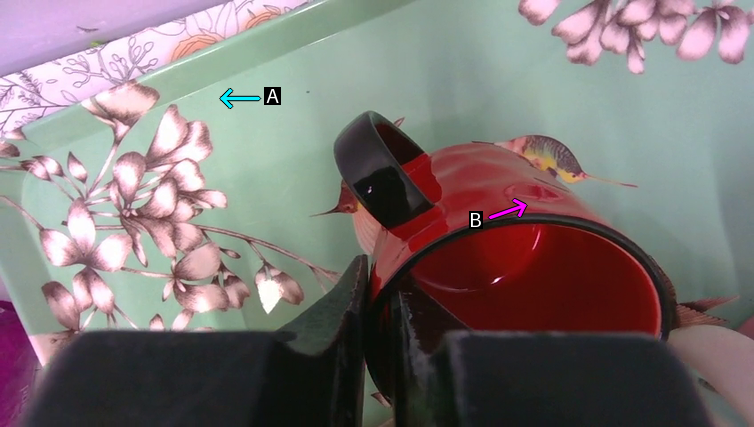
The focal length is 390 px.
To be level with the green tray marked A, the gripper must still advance 4 inches.
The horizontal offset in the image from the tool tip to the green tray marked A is 3 inches to the left.
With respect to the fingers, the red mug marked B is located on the right.
